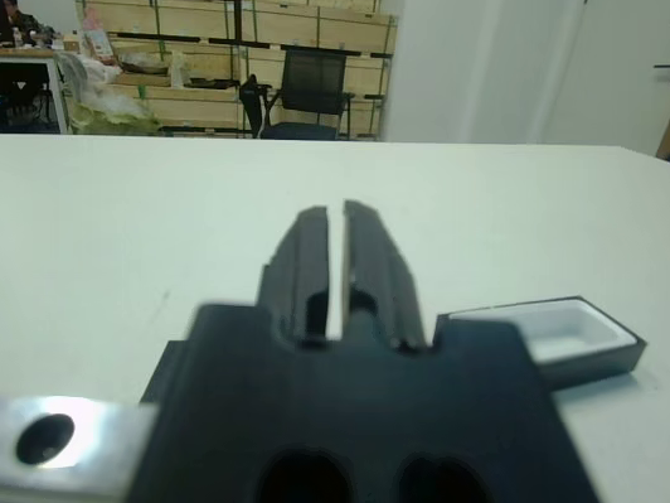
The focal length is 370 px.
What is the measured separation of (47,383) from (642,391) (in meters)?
0.30

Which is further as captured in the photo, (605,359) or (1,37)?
(1,37)

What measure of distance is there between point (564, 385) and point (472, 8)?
8.375 ft

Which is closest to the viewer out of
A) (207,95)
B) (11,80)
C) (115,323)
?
(115,323)

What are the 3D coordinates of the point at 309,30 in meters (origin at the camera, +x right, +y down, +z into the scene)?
(-0.155, -1.325, 2.199)

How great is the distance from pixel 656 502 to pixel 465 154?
585 mm

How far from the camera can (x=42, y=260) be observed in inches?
10.34

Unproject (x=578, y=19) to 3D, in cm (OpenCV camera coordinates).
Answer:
(148.1, -141.0, 221.0)

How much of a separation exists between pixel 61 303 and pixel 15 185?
0.802 feet

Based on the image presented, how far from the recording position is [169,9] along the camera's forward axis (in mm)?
2153

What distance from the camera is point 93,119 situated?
1885mm

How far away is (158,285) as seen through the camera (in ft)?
0.81

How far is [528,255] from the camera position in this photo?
33.3 cm

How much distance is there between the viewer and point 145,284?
0.25 meters

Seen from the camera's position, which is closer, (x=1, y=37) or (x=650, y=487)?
(x=650, y=487)

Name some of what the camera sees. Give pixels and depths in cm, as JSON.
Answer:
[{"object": "box", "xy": [554, 329], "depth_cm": 22.7}]

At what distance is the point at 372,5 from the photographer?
2.34 meters

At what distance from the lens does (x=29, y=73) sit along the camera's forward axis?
2479mm
